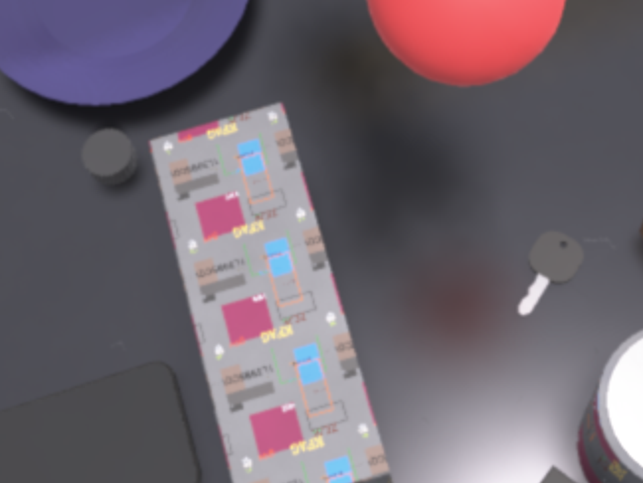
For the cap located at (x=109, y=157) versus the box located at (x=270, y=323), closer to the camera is the box.
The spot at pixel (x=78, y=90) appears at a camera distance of 737 mm.
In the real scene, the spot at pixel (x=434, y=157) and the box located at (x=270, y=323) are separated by 158 mm, point to point.
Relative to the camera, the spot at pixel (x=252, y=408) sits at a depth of 608 mm.
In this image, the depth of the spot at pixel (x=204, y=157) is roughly 652 mm.
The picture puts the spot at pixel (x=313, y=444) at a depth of 600 mm.
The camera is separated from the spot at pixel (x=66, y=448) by 678 mm.
